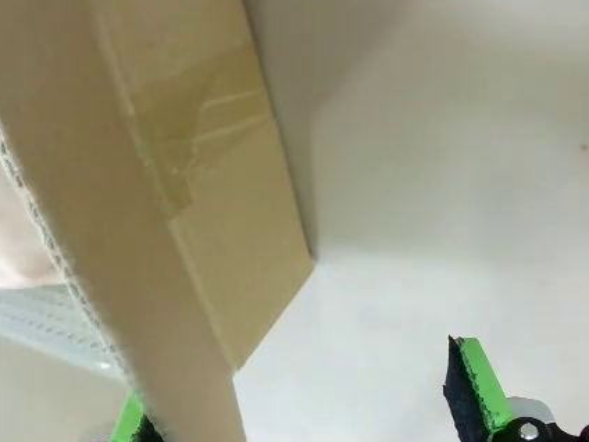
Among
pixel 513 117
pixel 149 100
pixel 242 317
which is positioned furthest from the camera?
pixel 242 317

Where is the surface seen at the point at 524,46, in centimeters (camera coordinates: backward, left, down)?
(-20.1, -10.2, -7.9)

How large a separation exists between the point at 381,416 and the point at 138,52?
345 mm

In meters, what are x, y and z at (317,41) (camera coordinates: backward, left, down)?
(-0.249, -0.012, -0.092)

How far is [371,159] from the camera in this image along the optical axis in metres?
0.27

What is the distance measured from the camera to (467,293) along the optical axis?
29.1 centimetres

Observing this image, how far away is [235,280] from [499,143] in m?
0.15

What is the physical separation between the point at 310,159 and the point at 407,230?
0.229 ft

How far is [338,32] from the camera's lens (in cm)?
24.1

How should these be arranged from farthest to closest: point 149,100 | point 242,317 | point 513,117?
point 242,317, point 513,117, point 149,100

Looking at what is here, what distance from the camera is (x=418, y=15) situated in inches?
8.57

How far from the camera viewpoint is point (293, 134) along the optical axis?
0.29 metres

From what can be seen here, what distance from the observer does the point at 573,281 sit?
0.25m

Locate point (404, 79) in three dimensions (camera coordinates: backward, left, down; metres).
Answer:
(-0.239, -0.054, -0.069)

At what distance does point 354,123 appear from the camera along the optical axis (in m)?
0.27

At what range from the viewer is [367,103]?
0.839 feet

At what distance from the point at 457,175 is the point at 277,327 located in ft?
0.68

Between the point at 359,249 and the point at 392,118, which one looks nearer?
the point at 392,118

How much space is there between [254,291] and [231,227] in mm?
44

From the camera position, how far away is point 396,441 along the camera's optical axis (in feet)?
1.35

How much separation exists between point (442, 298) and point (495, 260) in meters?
0.05

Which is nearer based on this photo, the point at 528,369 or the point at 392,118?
the point at 392,118

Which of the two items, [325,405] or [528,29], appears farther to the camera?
[325,405]
